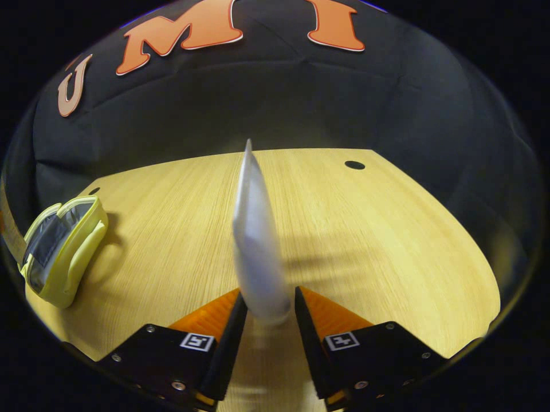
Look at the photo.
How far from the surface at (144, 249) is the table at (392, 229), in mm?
387 mm
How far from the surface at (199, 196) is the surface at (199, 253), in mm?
153 mm
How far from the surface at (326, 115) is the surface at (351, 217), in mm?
350 mm
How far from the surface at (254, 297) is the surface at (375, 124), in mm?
598 mm
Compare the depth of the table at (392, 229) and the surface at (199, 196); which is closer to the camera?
the table at (392, 229)
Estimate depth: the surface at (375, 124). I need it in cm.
46 cm
